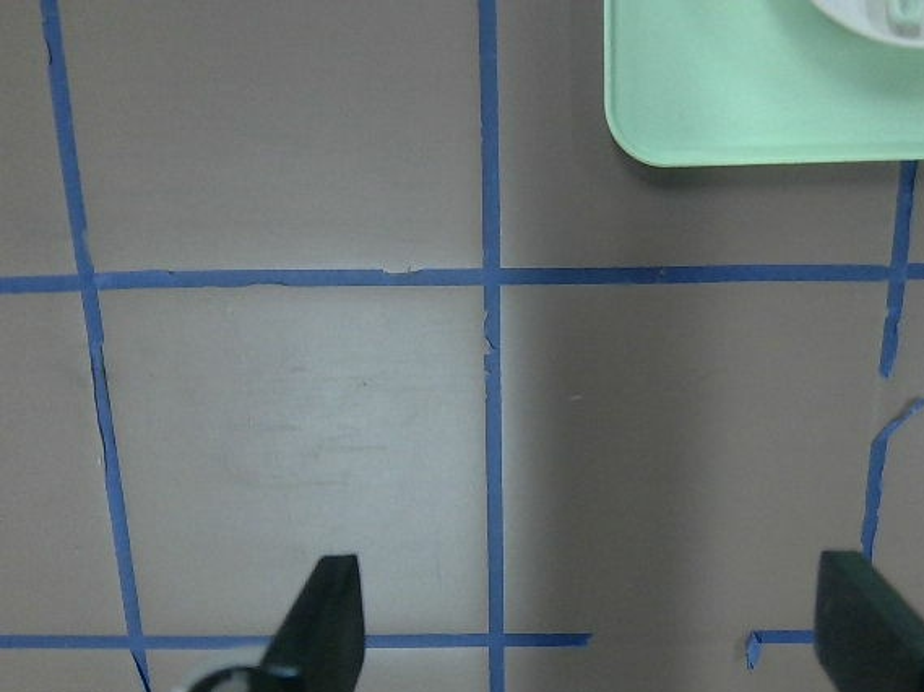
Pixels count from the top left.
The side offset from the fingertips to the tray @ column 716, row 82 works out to 8.4 centimetres right.
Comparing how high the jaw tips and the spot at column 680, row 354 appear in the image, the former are lower.
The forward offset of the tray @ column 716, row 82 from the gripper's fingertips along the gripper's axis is 30.1 centimetres.
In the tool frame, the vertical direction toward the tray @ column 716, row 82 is up.
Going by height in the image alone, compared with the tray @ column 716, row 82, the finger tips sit lower.
